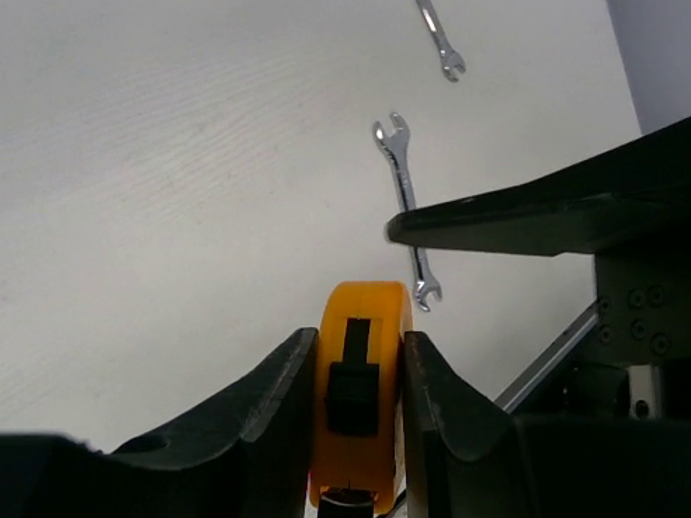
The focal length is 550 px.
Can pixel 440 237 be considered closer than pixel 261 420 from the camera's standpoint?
No

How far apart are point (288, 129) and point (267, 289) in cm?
10.5

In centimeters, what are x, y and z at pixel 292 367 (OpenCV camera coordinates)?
(-1.0, 2.2, 11.1)

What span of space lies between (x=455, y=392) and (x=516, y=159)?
1.391 ft

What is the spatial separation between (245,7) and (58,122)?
13.3 cm

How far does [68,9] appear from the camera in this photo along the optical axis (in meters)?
0.29

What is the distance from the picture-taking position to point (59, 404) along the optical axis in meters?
0.29

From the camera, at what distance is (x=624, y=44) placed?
2.019ft

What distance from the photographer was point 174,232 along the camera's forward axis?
12.75 inches

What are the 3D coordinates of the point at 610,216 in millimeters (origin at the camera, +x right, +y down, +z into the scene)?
(70, -11, 140)

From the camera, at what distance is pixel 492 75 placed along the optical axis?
464 mm

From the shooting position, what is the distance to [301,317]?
14.47 inches

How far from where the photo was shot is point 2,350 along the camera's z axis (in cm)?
27.8

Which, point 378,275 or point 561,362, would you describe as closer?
point 378,275

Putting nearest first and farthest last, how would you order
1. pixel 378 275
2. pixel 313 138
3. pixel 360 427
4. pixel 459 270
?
pixel 360 427, pixel 313 138, pixel 378 275, pixel 459 270

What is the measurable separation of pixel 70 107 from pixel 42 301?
0.10 metres

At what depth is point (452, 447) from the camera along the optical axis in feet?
0.23

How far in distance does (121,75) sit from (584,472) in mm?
329

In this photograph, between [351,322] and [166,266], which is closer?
[351,322]

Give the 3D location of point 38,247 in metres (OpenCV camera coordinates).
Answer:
(-0.156, -0.005, 0.287)

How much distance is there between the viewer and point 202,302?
1.090ft

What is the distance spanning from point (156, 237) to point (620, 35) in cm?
57.0

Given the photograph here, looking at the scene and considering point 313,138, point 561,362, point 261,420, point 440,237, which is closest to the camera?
point 261,420
